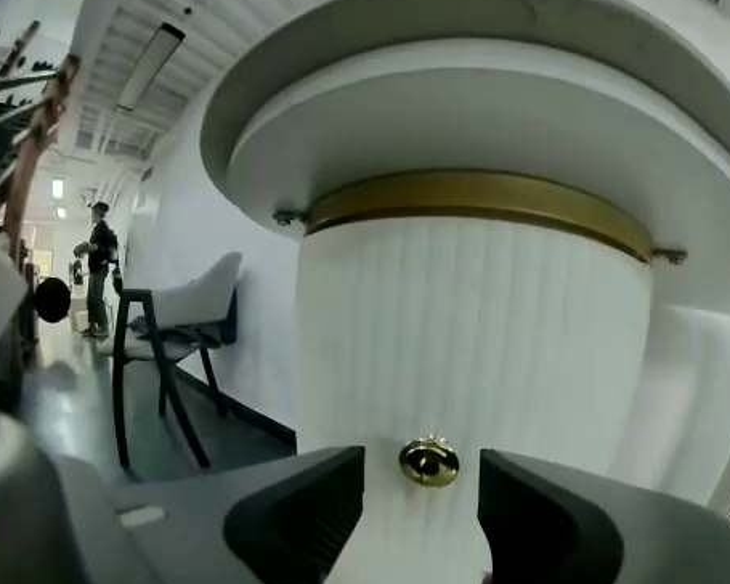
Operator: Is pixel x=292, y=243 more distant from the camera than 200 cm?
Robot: no
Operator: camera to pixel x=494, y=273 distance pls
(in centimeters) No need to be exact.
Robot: Roughly 9 cm.
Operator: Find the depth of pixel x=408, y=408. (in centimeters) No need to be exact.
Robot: Maybe 9 cm.
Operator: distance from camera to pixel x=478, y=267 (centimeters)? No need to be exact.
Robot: About 9 cm from the camera.
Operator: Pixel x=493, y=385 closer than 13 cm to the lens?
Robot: yes
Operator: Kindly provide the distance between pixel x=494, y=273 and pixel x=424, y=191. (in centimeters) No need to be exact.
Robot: Just about 5 cm.
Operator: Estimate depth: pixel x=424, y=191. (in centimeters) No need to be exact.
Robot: It's about 10 cm away.
